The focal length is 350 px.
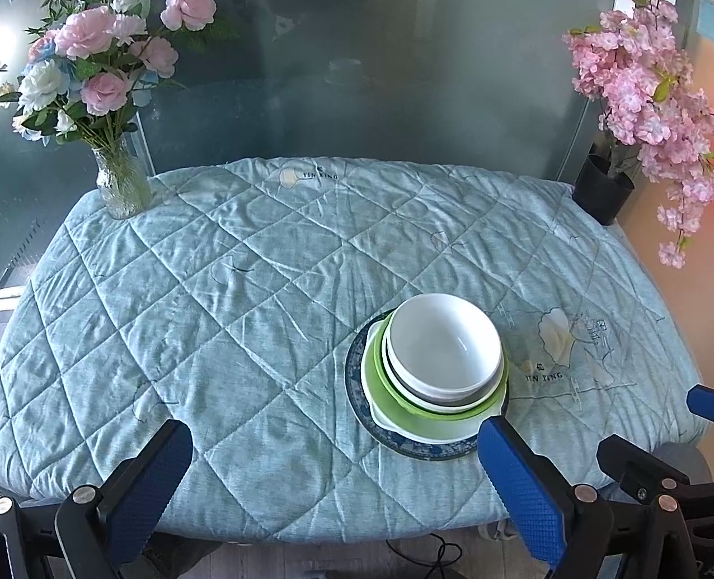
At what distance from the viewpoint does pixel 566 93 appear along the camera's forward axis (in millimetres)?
620

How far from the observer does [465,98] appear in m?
0.655

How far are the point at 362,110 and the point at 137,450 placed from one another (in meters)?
0.717

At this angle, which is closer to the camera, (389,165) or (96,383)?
(96,383)

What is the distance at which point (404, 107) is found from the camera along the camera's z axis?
0.669 meters

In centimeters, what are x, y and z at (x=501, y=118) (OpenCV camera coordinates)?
(34.5, -41.0, 69.6)

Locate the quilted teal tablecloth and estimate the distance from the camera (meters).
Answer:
(220, 323), 0.386 meters

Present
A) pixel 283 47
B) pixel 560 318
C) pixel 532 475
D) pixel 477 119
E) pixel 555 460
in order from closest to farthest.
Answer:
pixel 532 475
pixel 555 460
pixel 560 318
pixel 283 47
pixel 477 119

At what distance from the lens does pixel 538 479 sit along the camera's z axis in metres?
0.076

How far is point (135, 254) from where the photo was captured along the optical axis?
448 mm

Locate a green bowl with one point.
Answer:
(426, 413)

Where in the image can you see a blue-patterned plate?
(407, 446)

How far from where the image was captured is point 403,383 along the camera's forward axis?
0.930 feet

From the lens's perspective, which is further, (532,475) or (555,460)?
(555,460)

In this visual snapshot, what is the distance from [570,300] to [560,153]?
1.828 ft

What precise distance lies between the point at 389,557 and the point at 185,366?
0.621m

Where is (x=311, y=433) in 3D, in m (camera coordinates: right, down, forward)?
(-0.043, 0.140, 0.312)

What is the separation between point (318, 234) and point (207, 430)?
310mm

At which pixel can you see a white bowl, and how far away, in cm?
[445, 345], 29.4 cm

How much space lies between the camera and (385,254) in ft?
1.580

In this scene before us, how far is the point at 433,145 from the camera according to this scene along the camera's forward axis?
749 millimetres
